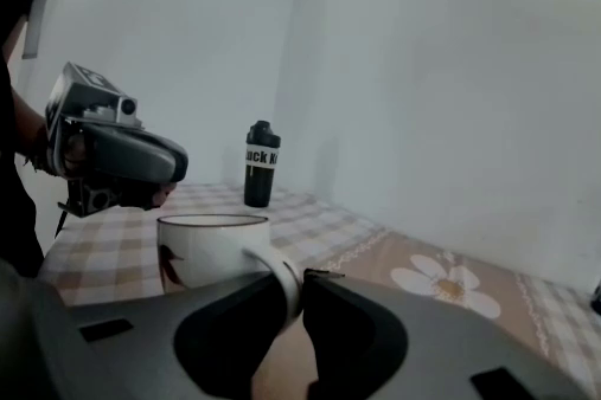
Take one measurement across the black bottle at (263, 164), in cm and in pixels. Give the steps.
True size: about 7.3 cm
Edge pixels: (246, 163), (275, 165)
Size in pixels = sqrt((275 - 246)^2 + (165 - 163)^2) = 29 px
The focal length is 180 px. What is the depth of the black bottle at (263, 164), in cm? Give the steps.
Depth = focal length * true size / size in pixels = 180 * 7.3 / 29 = 45.3 cm
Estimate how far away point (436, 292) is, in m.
0.184
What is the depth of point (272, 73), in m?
0.720
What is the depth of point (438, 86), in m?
0.326
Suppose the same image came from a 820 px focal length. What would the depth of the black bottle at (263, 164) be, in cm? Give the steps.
Depth = focal length * true size / size in pixels = 820 * 7.3 / 29 = 206.4 cm
